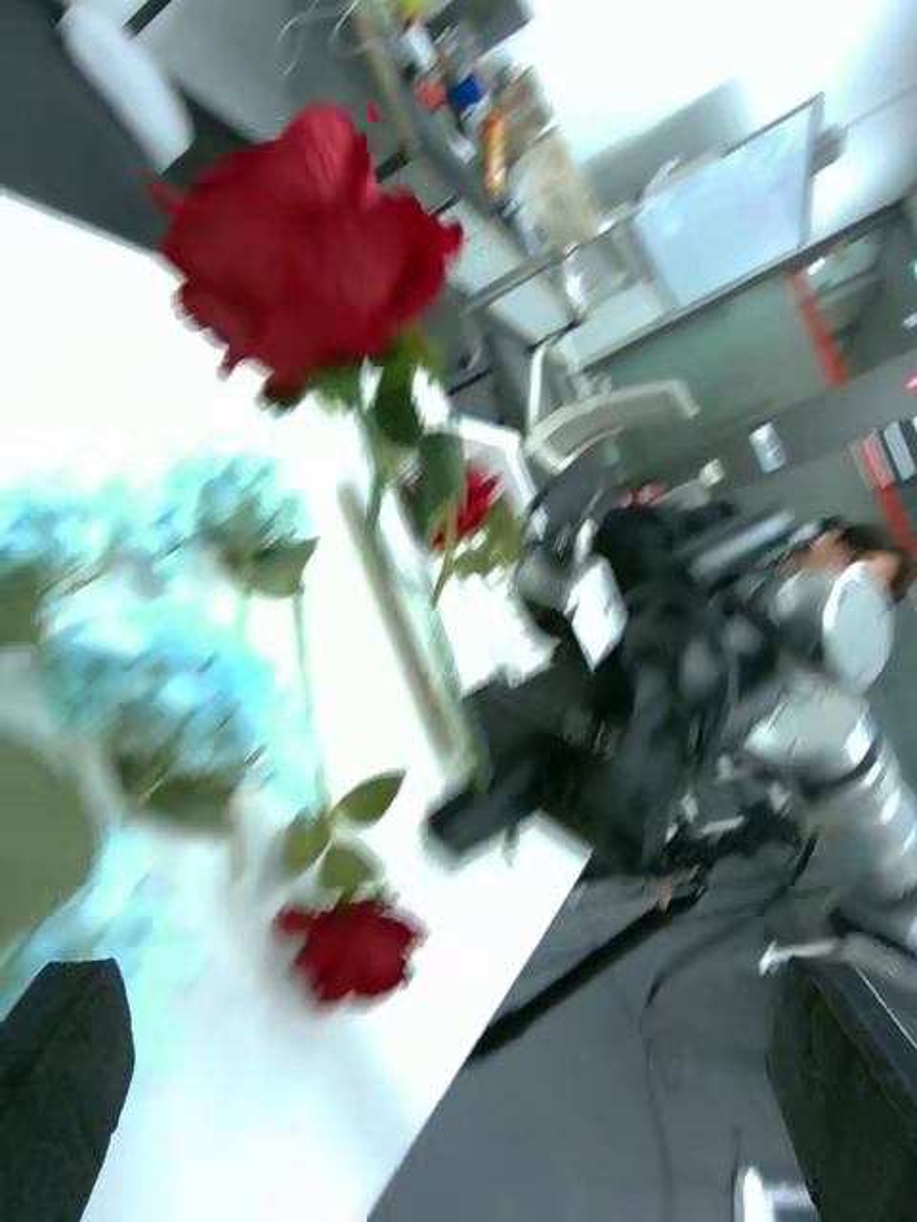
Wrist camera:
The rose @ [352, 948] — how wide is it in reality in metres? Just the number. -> 0.079
